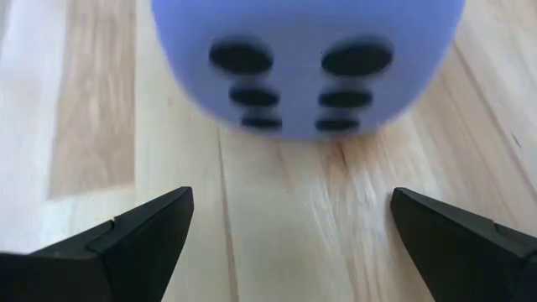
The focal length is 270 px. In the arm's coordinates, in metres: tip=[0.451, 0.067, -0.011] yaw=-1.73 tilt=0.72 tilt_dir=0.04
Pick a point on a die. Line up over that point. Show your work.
Die: at (306, 58)
Spot straight below the gripper: (295, 198)
Gap right in the picture ≈ 0.007 m
Gap up in the picture ≈ 0.024 m
Picture right, in the arm's axes = (cos(yaw), sin(yaw)) = (cos(-1.73), sin(-1.73)) = (-0.159, -0.987)
Picture up, in the arm's axes = (-sin(yaw), cos(yaw)) = (0.987, -0.159)
Move = gap right · picture right + gap up · picture up = 0.007 · (-0.159, -0.987) + 0.024 · (0.987, -0.159) = (0.023, -0.011) m
Target = tip + move = (0.451, 0.067) + (0.023, -0.011) = (0.474, 0.056) m
Distance to move = √(0.023² + (-0.011)²) = 0.025 m
Lined up already (within 0.02 m)? 0.025 ≥ 0.02, so no
